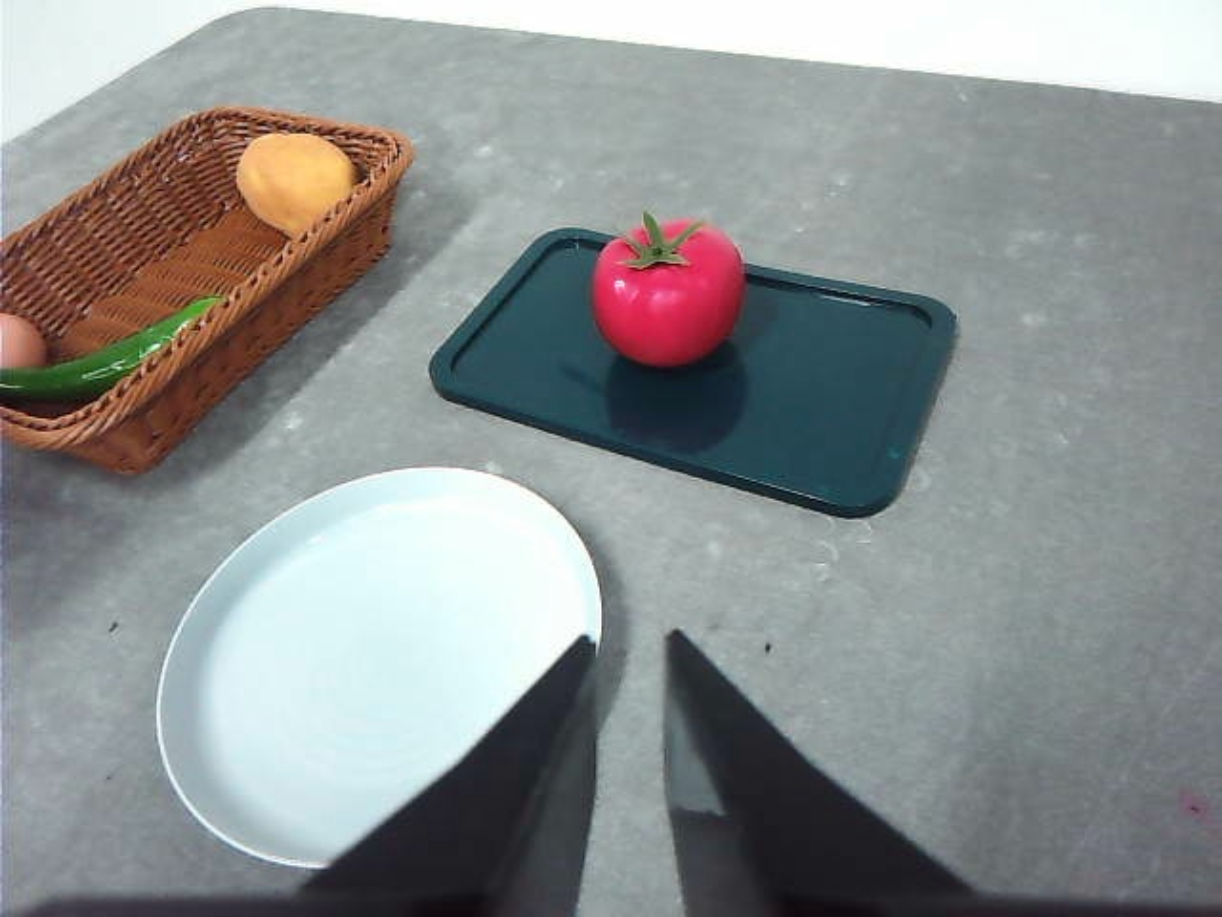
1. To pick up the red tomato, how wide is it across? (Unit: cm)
7.6 centimeters
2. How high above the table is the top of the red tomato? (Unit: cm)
7.0 centimeters
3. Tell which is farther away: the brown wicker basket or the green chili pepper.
the brown wicker basket
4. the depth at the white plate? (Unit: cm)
37.3 centimeters
